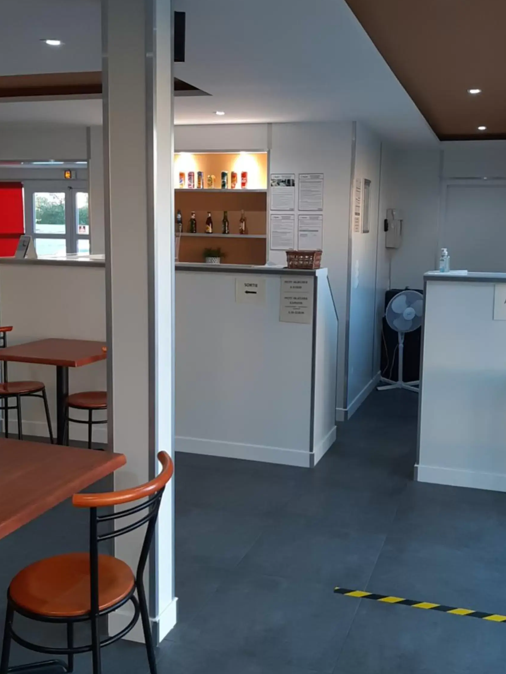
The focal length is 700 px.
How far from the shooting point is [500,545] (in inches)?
139

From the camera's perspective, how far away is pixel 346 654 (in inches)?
103

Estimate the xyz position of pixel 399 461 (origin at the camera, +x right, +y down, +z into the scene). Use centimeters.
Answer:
(102, 87, 482)

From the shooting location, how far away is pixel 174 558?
2.89 m

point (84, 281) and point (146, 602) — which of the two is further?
point (84, 281)

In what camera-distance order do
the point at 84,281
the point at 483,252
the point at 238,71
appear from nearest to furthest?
1. the point at 238,71
2. the point at 84,281
3. the point at 483,252

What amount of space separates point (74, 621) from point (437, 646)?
1.43 metres

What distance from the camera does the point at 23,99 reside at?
541 centimetres

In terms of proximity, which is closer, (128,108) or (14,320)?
(128,108)

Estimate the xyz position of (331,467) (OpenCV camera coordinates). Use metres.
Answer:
(0.53, 0.88, 4.67)

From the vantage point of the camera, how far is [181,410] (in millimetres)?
4930

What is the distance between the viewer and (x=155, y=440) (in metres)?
2.62

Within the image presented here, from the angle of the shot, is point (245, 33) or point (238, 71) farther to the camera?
point (238, 71)

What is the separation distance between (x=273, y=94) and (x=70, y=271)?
74.5 inches

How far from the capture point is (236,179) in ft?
21.3

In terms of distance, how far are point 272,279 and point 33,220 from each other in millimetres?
7410

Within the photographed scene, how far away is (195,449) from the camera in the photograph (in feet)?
16.1

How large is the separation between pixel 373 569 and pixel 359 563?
80mm

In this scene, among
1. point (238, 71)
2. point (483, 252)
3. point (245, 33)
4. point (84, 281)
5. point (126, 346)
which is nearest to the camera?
point (126, 346)

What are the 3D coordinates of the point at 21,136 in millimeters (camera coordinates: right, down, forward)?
(-2274, -1974, 6931)

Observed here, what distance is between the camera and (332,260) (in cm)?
580

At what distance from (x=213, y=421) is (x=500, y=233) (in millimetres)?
4310

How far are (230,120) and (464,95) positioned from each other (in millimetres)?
1960
